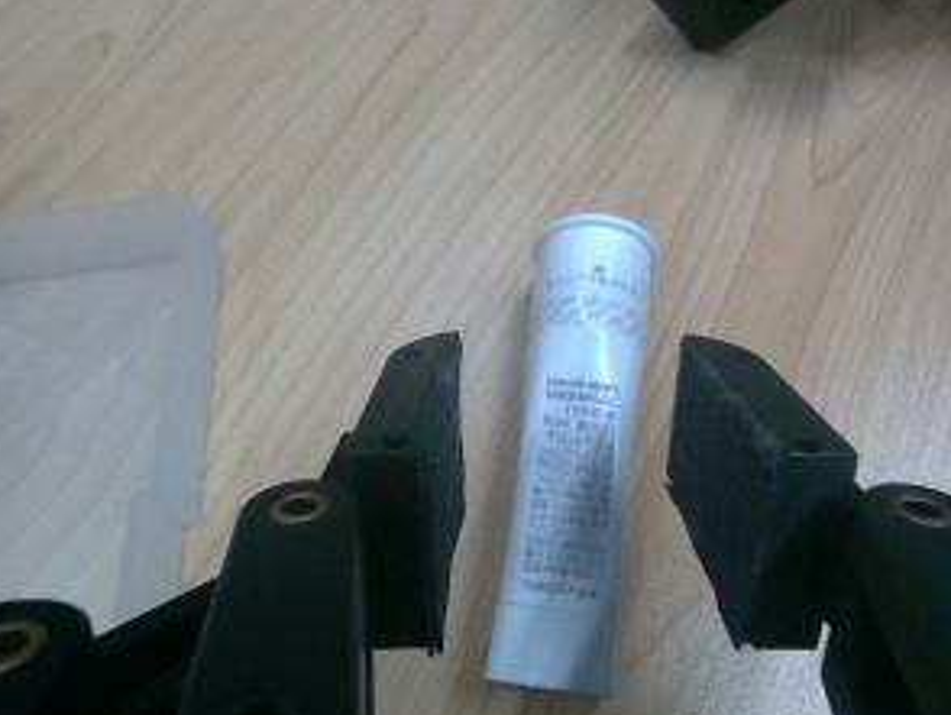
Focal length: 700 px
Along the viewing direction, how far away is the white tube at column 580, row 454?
121 millimetres.
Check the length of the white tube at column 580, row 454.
86 millimetres.
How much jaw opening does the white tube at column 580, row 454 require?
18 millimetres.
